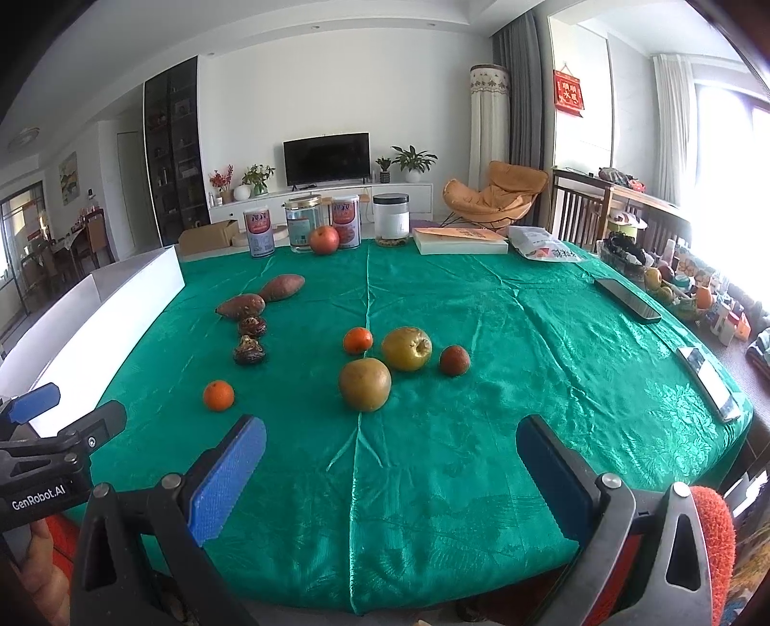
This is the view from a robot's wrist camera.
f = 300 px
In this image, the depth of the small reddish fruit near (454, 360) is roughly 29.6 cm.
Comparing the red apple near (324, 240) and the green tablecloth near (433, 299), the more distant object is the red apple.
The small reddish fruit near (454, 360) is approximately 3.2 cm in width.
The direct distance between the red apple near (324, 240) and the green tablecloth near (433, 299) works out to 29.5 cm.
